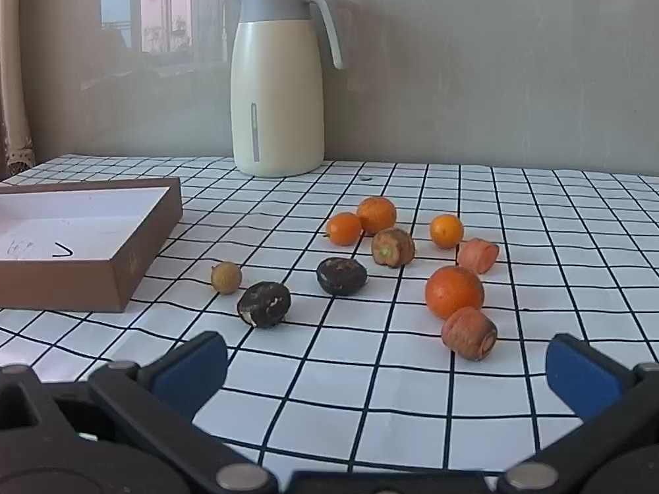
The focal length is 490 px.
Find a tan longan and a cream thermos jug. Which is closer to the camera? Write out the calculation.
Tan longan: at (227, 277), depth: about 37.8 cm
Cream thermos jug: at (277, 83), depth: about 62.9 cm
Compare the depths: 37.8 < 62.9
Answer: tan longan
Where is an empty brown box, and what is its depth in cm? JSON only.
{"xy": [72, 234], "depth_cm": 47.3}
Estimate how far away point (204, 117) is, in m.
0.785
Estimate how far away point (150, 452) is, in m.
0.064
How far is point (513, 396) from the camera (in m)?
0.273
